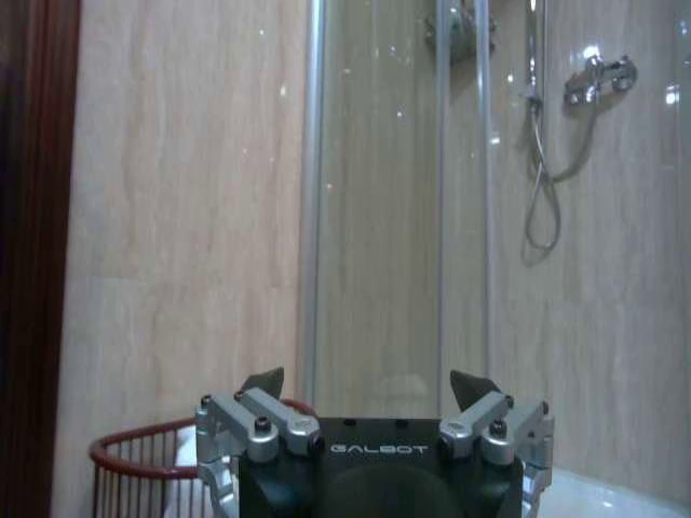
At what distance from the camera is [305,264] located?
896mm

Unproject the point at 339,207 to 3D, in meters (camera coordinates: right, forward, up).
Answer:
(-0.026, 0.877, 0.101)

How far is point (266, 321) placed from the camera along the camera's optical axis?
822mm

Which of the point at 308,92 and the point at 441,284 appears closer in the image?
the point at 441,284

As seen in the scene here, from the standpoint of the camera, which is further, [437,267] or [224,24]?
[224,24]

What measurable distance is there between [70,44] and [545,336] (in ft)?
4.60

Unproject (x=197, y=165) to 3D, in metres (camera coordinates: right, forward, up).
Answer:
(-0.312, 0.714, 0.147)

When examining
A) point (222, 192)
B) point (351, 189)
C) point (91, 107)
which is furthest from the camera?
point (351, 189)

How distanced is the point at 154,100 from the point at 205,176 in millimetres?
135

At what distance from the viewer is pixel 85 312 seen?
22.33 inches

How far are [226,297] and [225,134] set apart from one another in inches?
10.45

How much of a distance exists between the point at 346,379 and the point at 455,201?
390 mm

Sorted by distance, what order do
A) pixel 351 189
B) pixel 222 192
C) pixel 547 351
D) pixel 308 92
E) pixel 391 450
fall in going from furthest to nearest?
pixel 547 351 > pixel 308 92 > pixel 351 189 > pixel 222 192 > pixel 391 450

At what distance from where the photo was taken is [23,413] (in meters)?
0.50

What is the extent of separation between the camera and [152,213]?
2.125 feet

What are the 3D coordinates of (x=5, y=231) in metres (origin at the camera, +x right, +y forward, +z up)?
(-0.496, 0.505, 0.032)

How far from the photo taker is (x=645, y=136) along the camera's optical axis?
1118mm

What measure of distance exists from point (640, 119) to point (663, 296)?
430 millimetres

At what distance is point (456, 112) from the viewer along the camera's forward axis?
0.71 metres

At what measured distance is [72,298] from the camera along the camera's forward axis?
55.5cm

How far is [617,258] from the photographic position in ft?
3.72

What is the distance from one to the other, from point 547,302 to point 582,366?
18.7 cm
